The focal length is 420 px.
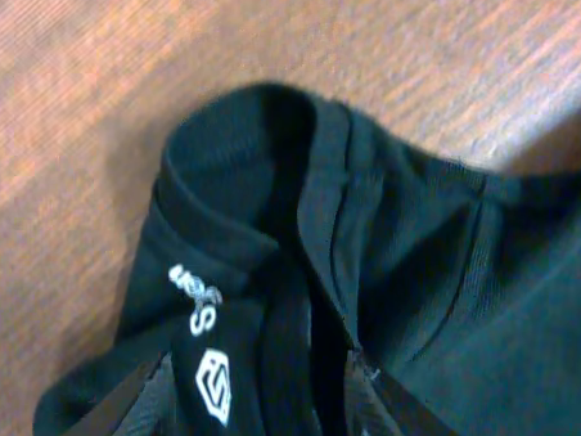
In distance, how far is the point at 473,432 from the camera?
139 mm

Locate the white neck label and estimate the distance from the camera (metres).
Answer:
[212,382], 0.127 metres

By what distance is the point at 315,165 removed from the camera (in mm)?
140

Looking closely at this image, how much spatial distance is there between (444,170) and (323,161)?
0.042m

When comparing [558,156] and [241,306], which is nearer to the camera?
[241,306]

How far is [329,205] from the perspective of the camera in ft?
0.460

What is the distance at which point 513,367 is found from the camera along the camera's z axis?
0.459 ft

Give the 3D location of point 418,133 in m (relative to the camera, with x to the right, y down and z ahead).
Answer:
(0.046, -0.030, 0.154)

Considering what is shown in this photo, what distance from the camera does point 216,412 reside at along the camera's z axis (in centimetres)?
12.5

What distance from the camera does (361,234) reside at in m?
0.141

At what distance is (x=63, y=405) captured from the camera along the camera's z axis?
12.5cm

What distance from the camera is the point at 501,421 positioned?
0.457ft

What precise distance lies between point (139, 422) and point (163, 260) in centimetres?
7.3

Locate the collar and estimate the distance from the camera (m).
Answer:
(237,184), 0.142 m

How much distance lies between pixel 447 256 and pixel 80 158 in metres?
0.134

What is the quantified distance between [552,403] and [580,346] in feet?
0.068

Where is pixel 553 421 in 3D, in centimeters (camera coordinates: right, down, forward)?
(8.5, 6.6, 14.0)
